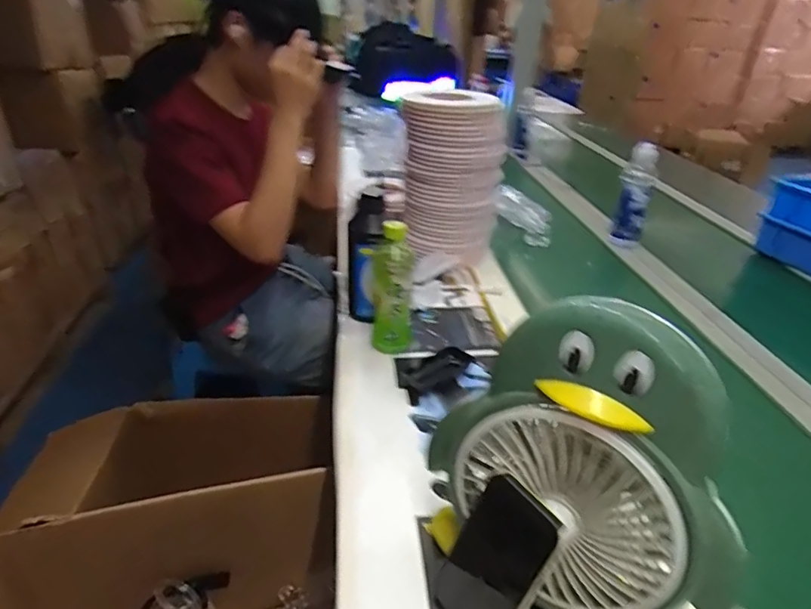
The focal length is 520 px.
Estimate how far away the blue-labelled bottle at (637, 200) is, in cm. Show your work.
Opposite edges: (649, 141), (619, 246)
Real size ≈ 25.2 cm
Apparent size = sqrt((649 - 619)^2 + (246 - 141)^2) = 109 px
Depth = focal length * real size / apparent size = 520 * 25.2 / 109 = 120.2 cm
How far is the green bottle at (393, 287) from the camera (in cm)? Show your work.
Opposite edges: (387, 219), (394, 354)
Real size ≈ 20.6 cm
Apparent size = sqrt((394 - 387)^2 + (354 - 219)^2) = 135 px
Depth = focal length * real size / apparent size = 520 * 20.6 / 135 = 79.3 cm
